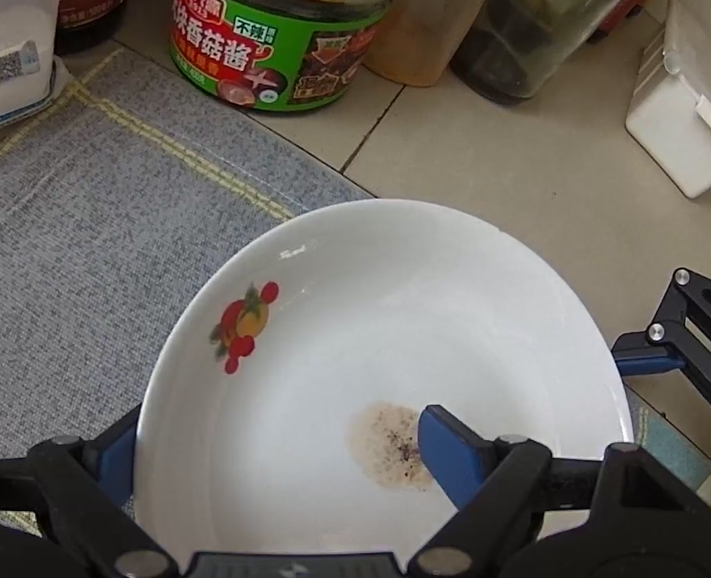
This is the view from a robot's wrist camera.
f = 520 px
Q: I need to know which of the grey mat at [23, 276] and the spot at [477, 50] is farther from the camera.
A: The spot at [477, 50]
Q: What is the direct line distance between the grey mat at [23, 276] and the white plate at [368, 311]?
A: 12.2 cm
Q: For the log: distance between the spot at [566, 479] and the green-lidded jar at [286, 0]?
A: 17.1 cm
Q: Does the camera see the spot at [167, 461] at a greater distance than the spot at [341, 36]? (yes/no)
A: No
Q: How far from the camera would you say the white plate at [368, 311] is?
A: 17.5 cm
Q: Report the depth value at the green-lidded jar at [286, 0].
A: 16.3 cm
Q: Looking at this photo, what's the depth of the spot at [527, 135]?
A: 28.6 cm
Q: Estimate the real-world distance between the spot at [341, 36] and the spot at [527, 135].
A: 14.7 cm
